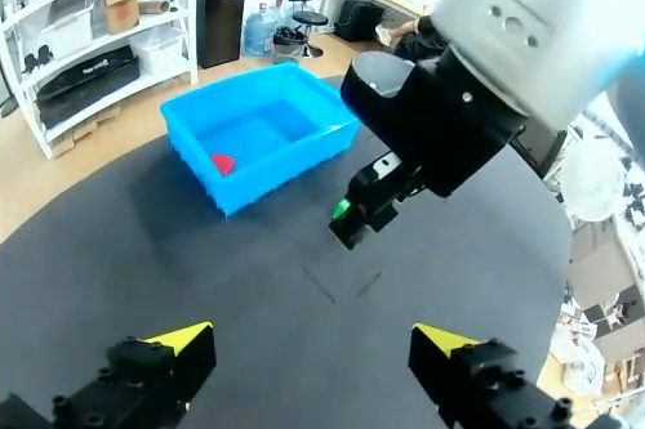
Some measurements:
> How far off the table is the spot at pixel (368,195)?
15.1 centimetres
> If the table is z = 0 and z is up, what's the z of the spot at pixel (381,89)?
19.7 centimetres
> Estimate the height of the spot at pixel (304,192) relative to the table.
0.0 centimetres
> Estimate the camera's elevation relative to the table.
27.1 centimetres
